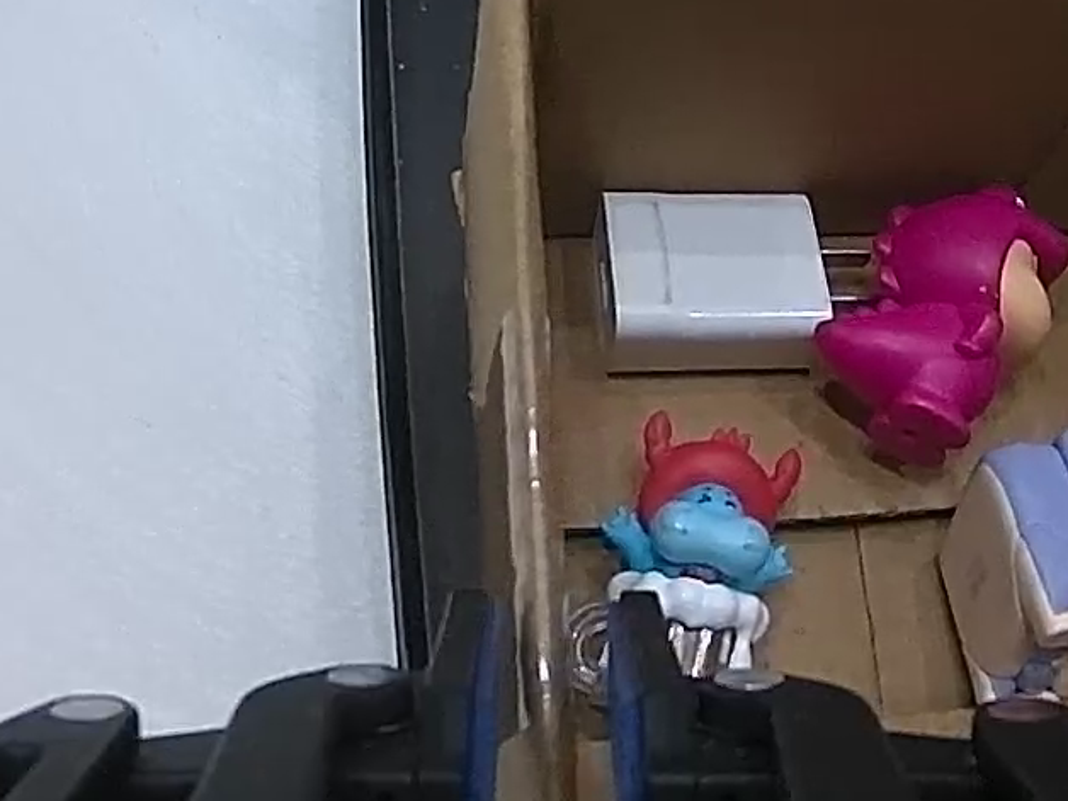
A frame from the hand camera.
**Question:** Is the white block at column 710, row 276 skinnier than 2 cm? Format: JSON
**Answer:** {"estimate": false}

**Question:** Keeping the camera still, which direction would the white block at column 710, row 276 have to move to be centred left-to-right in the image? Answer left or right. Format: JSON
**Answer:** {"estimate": "left"}

